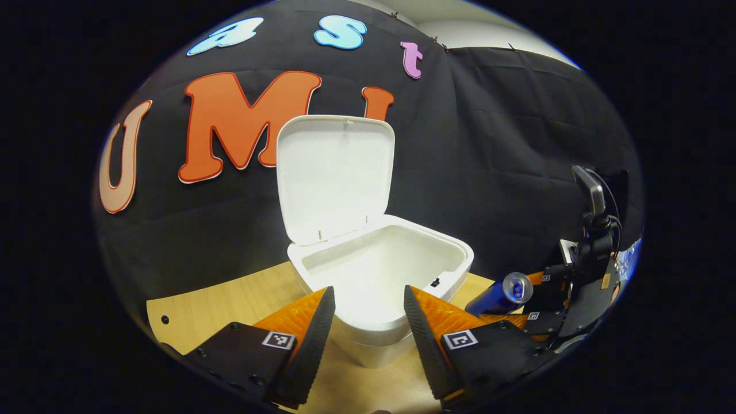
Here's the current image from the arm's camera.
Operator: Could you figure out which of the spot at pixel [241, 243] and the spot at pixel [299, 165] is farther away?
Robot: The spot at pixel [241, 243].
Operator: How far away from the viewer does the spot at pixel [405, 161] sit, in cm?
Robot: 78.3 cm.
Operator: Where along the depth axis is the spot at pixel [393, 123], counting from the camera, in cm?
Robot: 65.2 cm.
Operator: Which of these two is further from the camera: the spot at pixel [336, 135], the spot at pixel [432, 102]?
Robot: The spot at pixel [432, 102].
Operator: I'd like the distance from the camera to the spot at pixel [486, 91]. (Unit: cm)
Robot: 55.6 cm.
